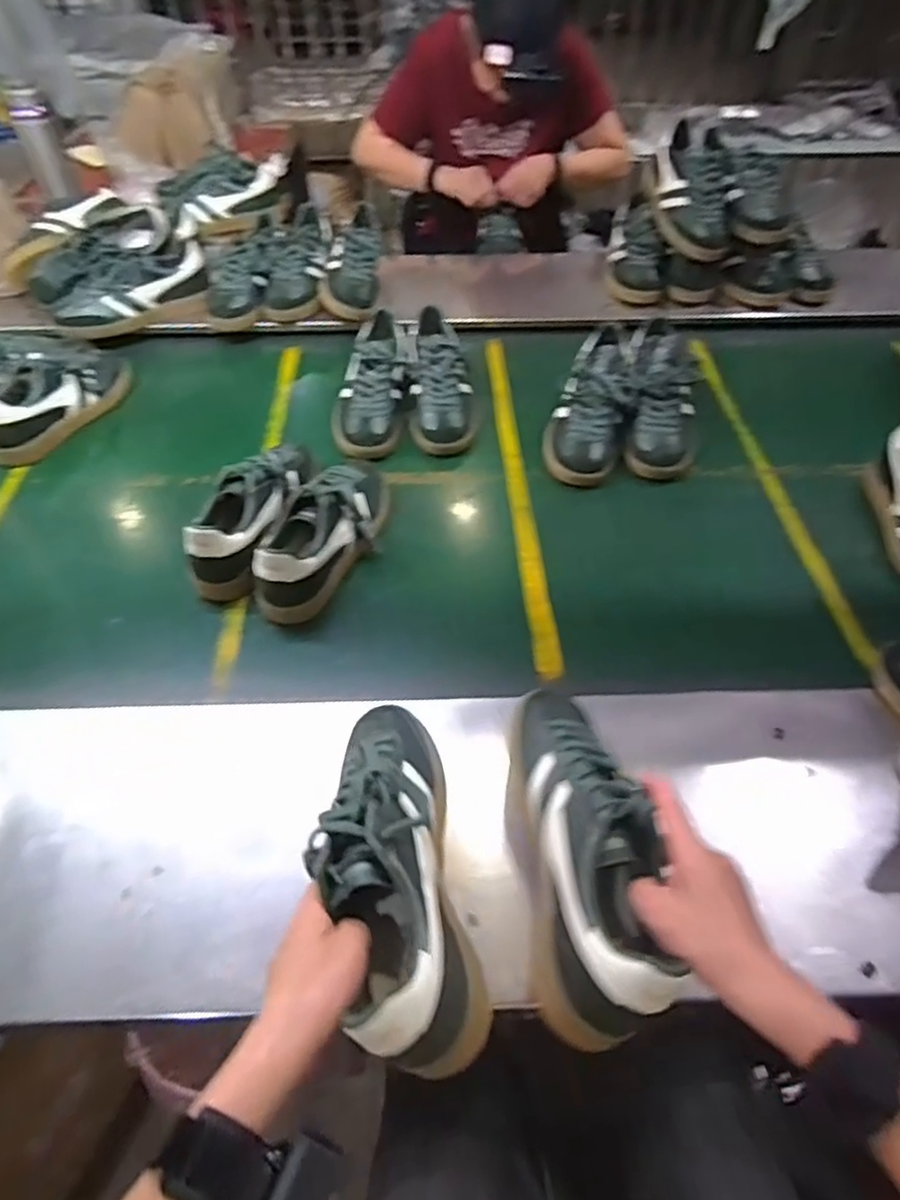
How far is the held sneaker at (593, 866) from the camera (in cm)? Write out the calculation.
Edges: (554, 686), (616, 1047)
Real span across the line of sight ≈ 27.4 cm
Span in pixels = sqrt((616 - 554)^2 + (1047 - 686)^2) = 366 px
Focal length ≈ 670 px
Depth = focal length * real span / span in pixels = 670 * 27.4 / 366 = 50.2 cm
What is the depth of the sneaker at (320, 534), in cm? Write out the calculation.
Edges: (377, 470), (259, 612)
Real span across the line of sight ≈ 21.8 cm
Span in pixels = sqrt((377 - 259)^2 + (612 - 470)^2) = 185 px
Depth = focal length * real span / span in pixels = 670 * 21.8 / 185 = 79.0 cm
